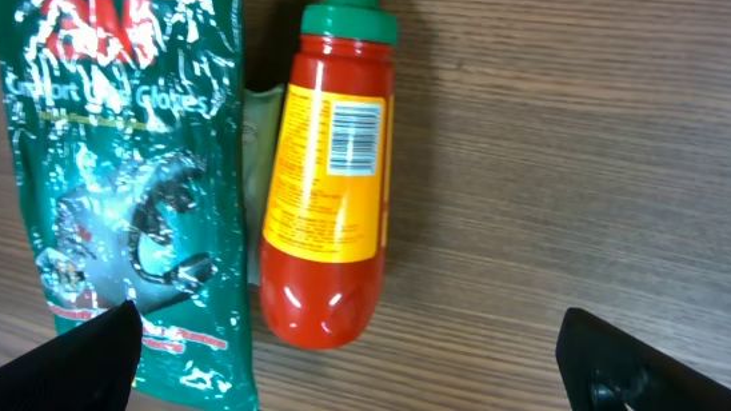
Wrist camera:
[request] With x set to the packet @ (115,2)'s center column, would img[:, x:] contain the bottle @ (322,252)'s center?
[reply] Yes
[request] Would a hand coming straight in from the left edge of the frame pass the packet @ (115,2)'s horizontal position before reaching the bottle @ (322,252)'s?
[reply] Yes
